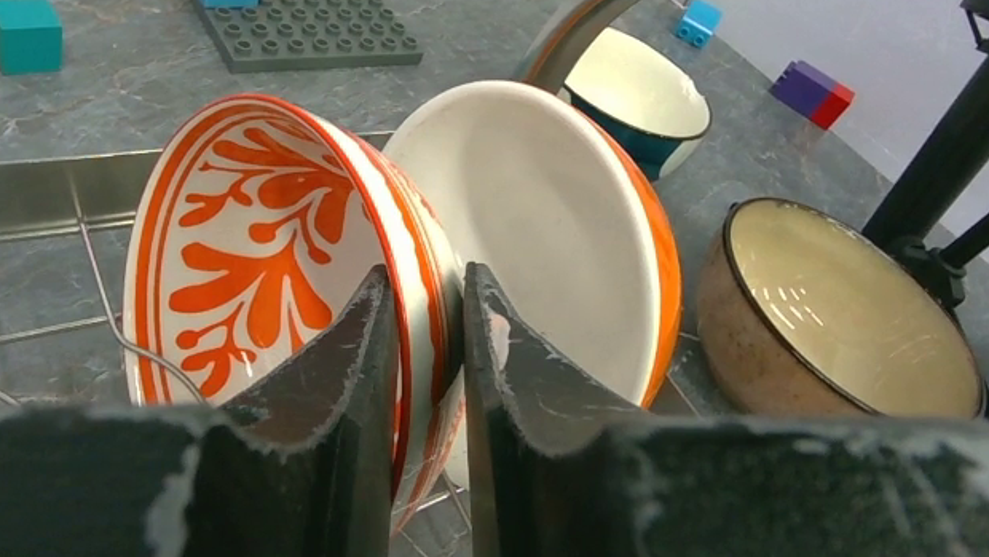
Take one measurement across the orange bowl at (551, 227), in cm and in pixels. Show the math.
True size: about 9.9 cm
Edge pixels: (414, 112), (680, 316)
Apparent size = sqrt((680 - 414)^2 + (316 - 112)^2) = 335 px
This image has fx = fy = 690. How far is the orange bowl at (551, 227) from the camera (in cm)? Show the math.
Distance from the camera = focal length * true size / apparent size = 690 * 9.9 / 335 = 20.4 cm
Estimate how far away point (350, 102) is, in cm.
39.6
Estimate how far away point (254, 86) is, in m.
0.376
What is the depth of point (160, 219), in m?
0.181
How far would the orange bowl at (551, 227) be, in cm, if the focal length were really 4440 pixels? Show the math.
Distance from the camera = focal length * true size / apparent size = 4440 * 9.9 / 335 = 131.2 cm
